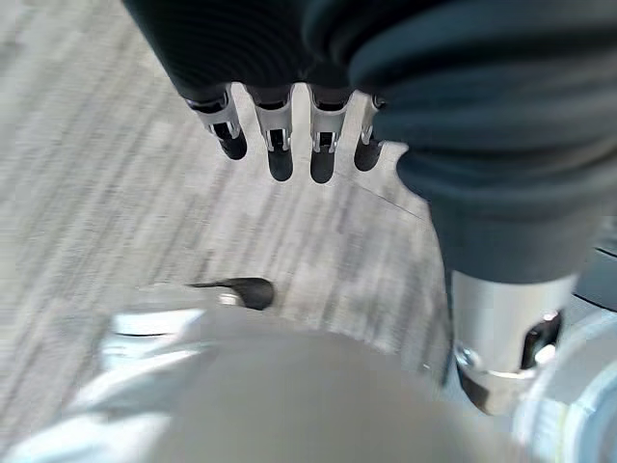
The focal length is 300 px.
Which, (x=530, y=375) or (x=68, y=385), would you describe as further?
(x=68, y=385)

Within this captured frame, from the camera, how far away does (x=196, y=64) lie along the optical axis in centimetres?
7.3

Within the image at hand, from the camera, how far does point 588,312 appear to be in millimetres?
474

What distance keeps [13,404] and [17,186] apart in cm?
34.3

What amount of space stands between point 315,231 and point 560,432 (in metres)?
0.494

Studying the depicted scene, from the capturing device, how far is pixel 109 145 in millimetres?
548

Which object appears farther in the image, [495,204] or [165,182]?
[165,182]

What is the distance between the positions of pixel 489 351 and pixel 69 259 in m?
0.618

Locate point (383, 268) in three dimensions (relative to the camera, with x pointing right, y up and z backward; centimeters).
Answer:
(14.8, -4.4, -65.2)

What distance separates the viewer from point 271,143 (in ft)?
0.537

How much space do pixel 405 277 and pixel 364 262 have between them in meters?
0.100

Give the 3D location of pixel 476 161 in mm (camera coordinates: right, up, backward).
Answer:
(29, 15, -54)

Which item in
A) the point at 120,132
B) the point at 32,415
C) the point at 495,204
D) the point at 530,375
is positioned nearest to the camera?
the point at 495,204

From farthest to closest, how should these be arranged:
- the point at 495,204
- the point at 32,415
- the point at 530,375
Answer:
1. the point at 32,415
2. the point at 530,375
3. the point at 495,204

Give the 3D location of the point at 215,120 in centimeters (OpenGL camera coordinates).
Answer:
(-4.3, 5.6, -13.2)

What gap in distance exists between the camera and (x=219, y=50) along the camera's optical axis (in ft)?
0.220

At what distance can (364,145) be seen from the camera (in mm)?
164

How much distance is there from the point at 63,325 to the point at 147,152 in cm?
32.3

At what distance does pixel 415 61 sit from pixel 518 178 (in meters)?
0.026

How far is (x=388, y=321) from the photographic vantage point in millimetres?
633

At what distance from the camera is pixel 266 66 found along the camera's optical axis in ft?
0.227

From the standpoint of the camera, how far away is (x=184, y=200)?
56.6cm

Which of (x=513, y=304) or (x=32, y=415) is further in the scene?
(x=32, y=415)
